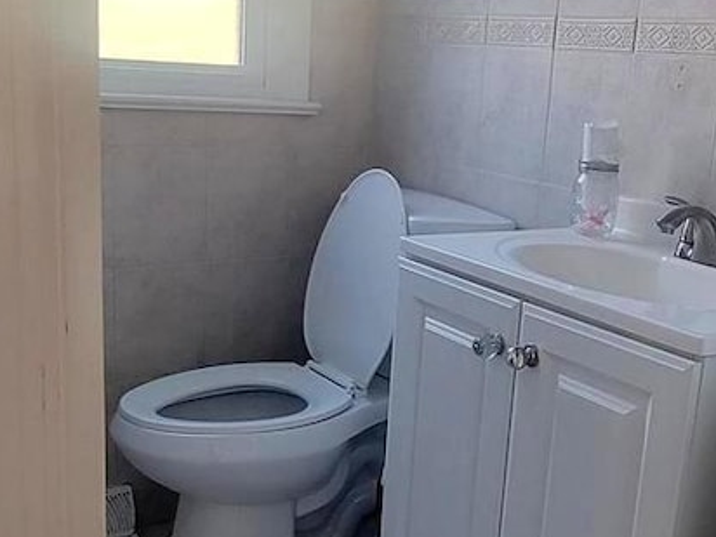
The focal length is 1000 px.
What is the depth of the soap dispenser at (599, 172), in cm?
169.3
